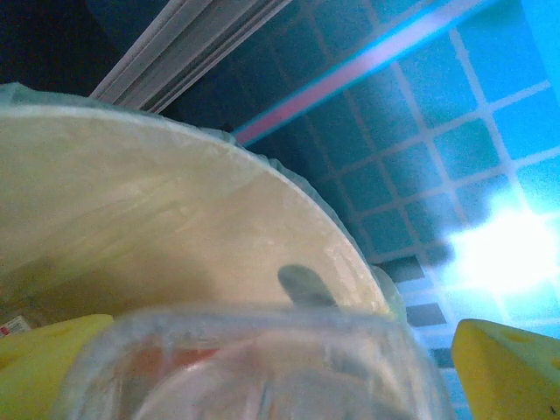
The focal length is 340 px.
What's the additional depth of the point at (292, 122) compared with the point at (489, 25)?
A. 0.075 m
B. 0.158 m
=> A
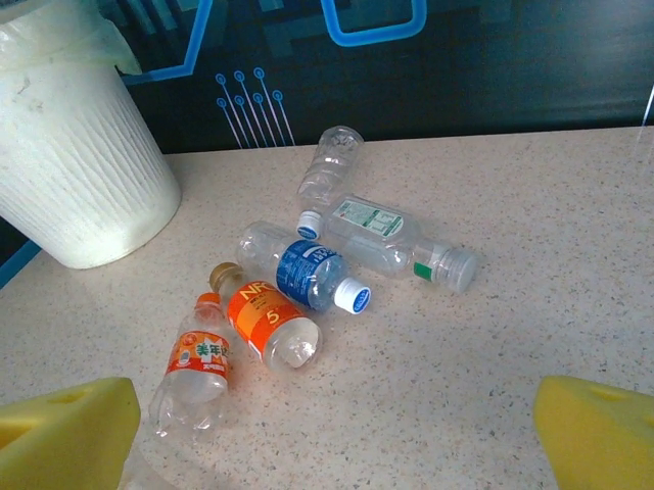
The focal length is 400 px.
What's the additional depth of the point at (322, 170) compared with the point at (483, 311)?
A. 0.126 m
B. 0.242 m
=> A
